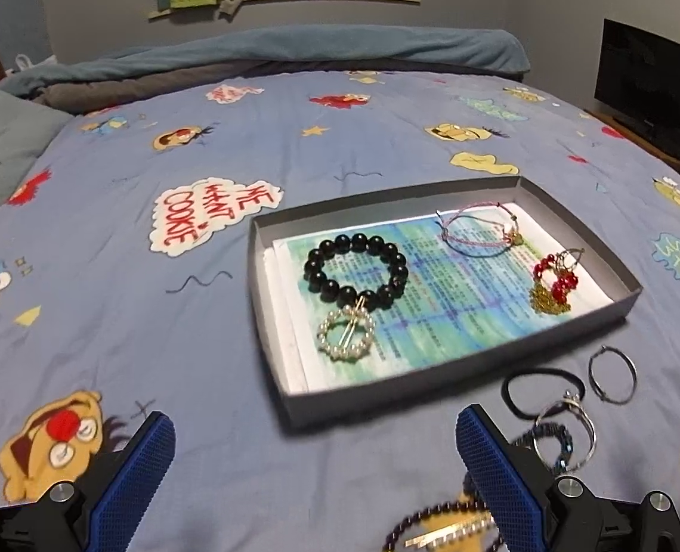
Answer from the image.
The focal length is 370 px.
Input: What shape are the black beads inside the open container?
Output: The black beads are round, like little balls.
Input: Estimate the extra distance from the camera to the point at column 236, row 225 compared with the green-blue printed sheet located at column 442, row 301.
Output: 8.1 centimeters.
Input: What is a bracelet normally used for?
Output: Decorating the wrist
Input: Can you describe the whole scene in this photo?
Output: A shallow grey box holding several pieces of jewellery sits on a bed with a blue cartoon-patterned cover. More bracelets and bands lie on the cover beside the box, and the two blue-padded jaws of a gripper show at the bottom. A dark screen stands at the right, and folded blankets lie at the far end of the bed.
